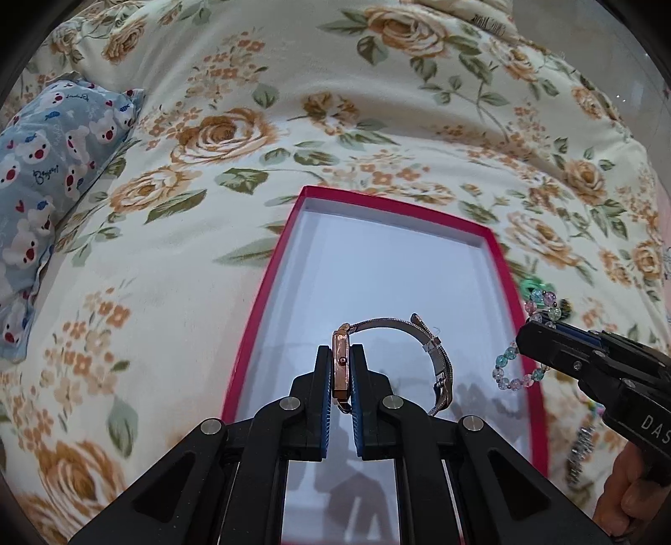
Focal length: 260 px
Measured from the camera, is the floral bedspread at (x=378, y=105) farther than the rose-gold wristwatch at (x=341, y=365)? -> yes
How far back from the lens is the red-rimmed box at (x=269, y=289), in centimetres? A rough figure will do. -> about 18 centimetres
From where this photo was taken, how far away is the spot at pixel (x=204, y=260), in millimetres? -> about 225 millimetres
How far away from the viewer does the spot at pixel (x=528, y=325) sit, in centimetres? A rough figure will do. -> about 11 centimetres
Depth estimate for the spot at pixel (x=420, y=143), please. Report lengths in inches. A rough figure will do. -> about 16 inches
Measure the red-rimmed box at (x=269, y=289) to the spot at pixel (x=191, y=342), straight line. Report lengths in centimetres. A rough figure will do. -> about 8 centimetres
